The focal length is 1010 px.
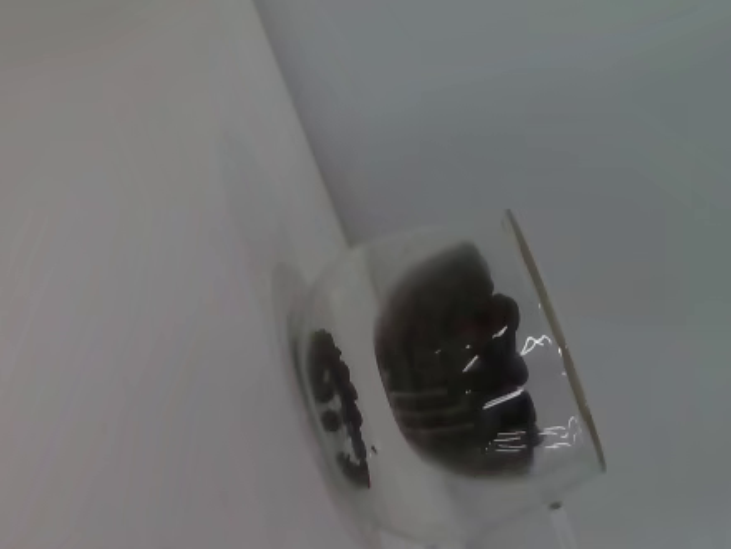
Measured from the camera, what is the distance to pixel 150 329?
0.191 meters

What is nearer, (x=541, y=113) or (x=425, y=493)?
(x=425, y=493)

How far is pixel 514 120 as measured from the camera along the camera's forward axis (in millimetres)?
547

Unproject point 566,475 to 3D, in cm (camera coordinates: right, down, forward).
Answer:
(6.0, 6.0, 30.6)

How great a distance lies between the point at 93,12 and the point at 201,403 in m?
0.094

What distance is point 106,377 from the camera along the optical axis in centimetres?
16.2

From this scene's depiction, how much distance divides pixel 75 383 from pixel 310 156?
0.394m

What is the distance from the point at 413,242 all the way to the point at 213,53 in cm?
10.5

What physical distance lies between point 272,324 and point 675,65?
1.073 ft

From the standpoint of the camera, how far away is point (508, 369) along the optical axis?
0.952 ft

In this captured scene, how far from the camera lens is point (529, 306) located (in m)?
0.290

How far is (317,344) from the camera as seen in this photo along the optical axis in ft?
1.049

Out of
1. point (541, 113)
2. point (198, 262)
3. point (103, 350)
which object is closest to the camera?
point (103, 350)

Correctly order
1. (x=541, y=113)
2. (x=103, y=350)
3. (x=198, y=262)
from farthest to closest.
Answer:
(x=541, y=113) > (x=198, y=262) > (x=103, y=350)

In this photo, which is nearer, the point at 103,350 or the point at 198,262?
the point at 103,350

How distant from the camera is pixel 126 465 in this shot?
0.518 feet

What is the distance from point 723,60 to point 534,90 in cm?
9.5

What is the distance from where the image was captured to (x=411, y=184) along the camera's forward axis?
558 mm

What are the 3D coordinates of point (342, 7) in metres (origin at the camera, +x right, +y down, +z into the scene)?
(-0.012, -0.139, 0.531)

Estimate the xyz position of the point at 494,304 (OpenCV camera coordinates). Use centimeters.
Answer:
(3.7, 0.9, 29.3)

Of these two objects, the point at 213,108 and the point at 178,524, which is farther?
the point at 213,108

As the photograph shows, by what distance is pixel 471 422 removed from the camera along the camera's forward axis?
11.61 inches
